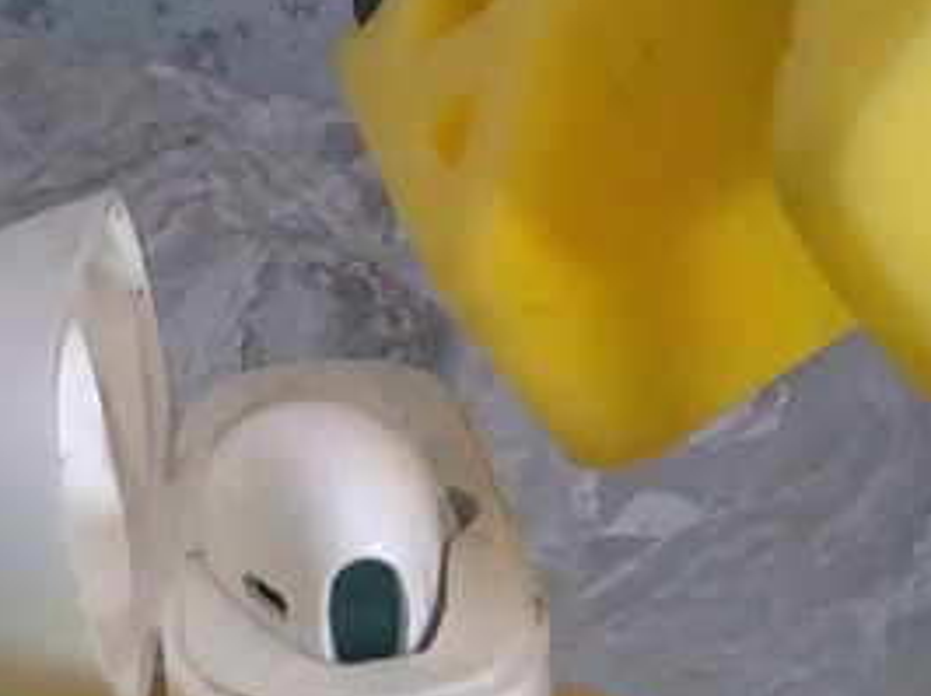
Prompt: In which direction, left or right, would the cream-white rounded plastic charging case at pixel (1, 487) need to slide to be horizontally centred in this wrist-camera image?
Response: right

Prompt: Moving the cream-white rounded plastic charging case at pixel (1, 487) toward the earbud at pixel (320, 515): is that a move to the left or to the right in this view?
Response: right

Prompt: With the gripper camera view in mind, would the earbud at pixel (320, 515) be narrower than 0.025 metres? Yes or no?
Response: Yes

